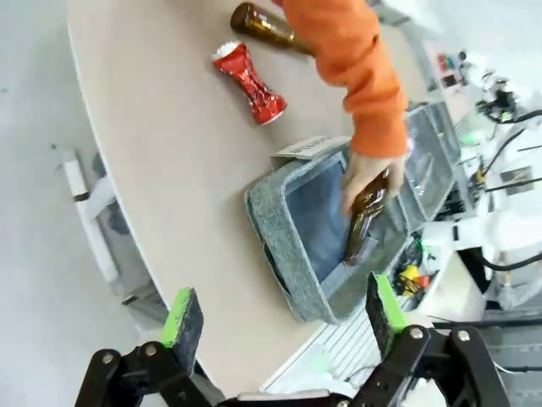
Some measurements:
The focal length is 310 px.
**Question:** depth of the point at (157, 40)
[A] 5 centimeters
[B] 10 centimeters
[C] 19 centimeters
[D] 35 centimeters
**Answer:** [D] 35 centimeters

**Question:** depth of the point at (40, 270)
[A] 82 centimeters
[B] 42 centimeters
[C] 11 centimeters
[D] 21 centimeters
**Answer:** [A] 82 centimeters

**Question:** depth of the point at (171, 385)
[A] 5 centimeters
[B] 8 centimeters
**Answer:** [B] 8 centimeters

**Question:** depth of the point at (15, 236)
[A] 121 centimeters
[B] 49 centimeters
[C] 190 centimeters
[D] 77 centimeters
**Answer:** [D] 77 centimeters

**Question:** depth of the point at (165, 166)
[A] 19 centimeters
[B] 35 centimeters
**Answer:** [B] 35 centimeters

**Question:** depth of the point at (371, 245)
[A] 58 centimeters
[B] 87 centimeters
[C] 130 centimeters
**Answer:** [A] 58 centimeters

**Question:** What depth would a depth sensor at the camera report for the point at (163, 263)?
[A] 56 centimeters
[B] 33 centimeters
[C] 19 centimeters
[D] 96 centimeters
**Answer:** [B] 33 centimeters

